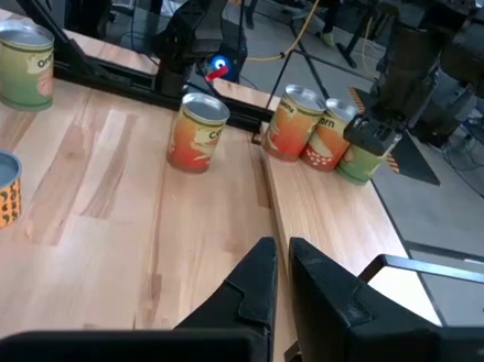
Operator: Looking from the camera, where would a wedge on the red-orange can seen at (203, 117) stop it from drifting sideways into the green can seen at (359, 163), right or left?
Robot: Right.
Operator: Which side of the frame, right or left, would you cut away to lose the red-orange can seen at (203, 117) while keeping the green can seen at (359, 163)?
Robot: Left.
